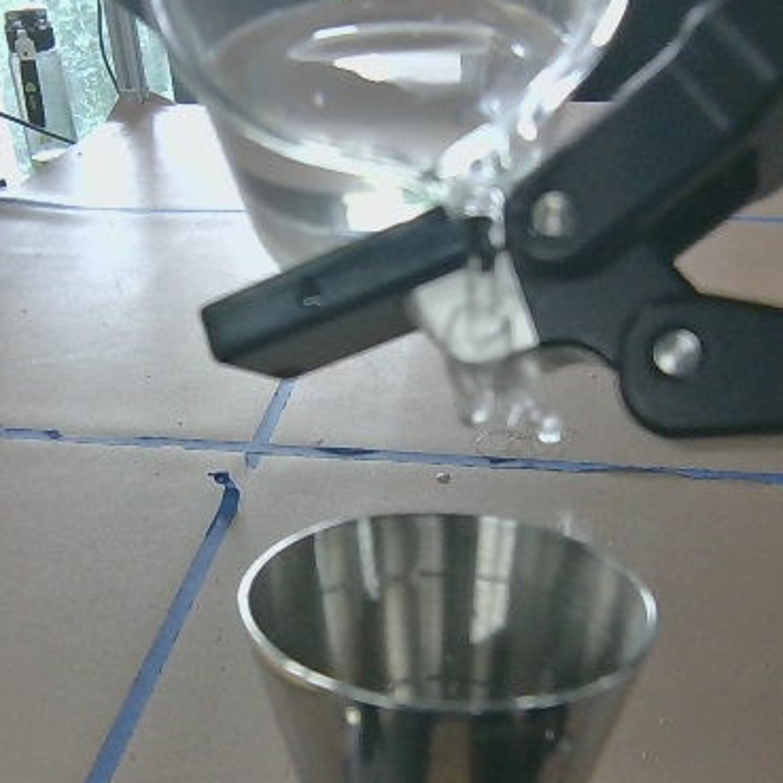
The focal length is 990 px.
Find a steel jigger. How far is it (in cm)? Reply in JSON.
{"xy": [446, 722], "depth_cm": 15.4}
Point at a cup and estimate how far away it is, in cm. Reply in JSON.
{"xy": [374, 75], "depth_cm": 15.0}
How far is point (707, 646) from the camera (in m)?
0.449
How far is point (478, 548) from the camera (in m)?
0.195
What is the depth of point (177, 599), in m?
0.495
